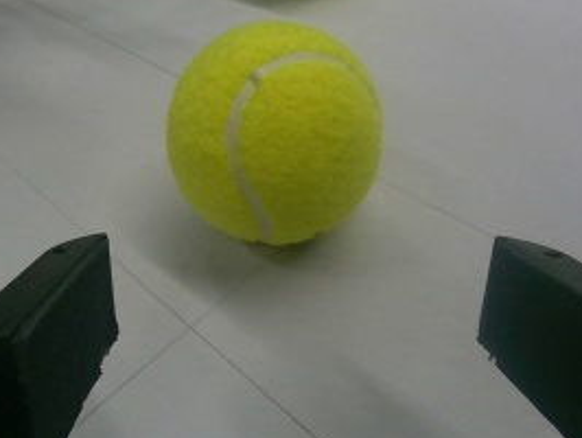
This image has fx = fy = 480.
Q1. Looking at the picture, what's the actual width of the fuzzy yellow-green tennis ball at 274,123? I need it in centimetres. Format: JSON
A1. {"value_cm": 6.0}

